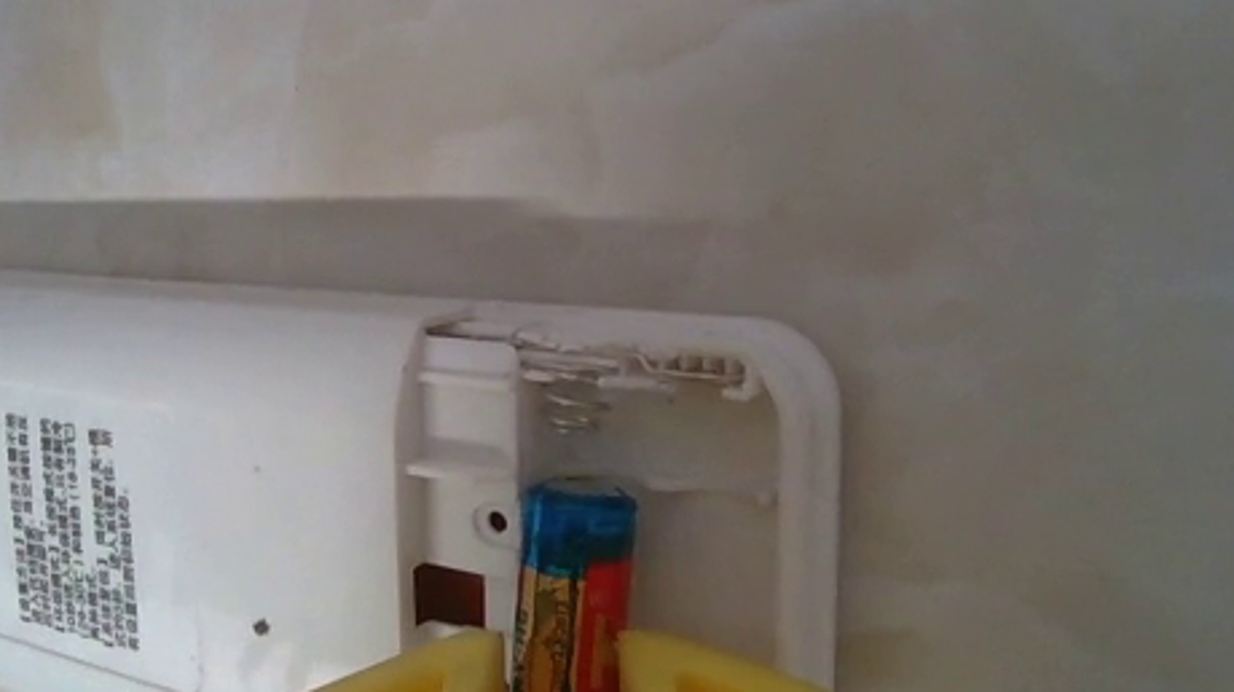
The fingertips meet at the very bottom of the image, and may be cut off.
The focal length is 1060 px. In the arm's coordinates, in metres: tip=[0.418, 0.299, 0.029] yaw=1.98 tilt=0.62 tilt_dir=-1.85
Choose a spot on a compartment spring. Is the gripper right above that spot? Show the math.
Compartment spring: pixel (575, 395)
Where the gripper would land: (563, 683)
Offset right in the image: about -0.005 m
Offset up in the image: about 0.023 m
Image right, in the arm's axes = (cos(yaw), sin(yaw)) = (cos(1.98), sin(1.98)) = (-0.398, 0.917)
Image up, in the arm's axes = (-sin(yaw), cos(yaw)) = (-0.917, -0.398)
Move = offset right * image right + offset up * image up = -0.005 * (-0.398, 0.917) + 0.023 * (-0.917, -0.398) = (-0.019, -0.014) m
Target = tip + move = (0.418, 0.299) + (-0.019, -0.014) = (0.399, 0.285) m
Distance to move = sqrt((-0.019)^2 + (-0.014)^2) = 0.024 m
Lined up (within 0.02 m)? 0.024 >= 0.02, so no
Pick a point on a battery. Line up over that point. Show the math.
Battery: pixel (575, 556)
Where the gripper would land: (563, 683)
Offset right in the image: about 0.002 m
Offset up in the image: about 0.012 m
Image right, in the arm's axes = (cos(yaw), sin(yaw)) = (cos(1.98), sin(1.98)) = (-0.398, 0.917)
Image up, in the arm's axes = (-sin(yaw), cos(yaw)) = (-0.917, -0.398)
Move = offset right * image right + offset up * image up = 0.002 * (-0.398, 0.917) + 0.012 * (-0.917, -0.398) = (-0.012, -0.003) m
Target = tip + move = (0.418, 0.299) + (-0.012, -0.003) = (0.406, 0.296) m
Distance to move = sqrt((-0.012)^2 + (-0.003)^2) = 0.012 m
Lined up already (within 0.02 m)? 0.012 < 0.02, so yes
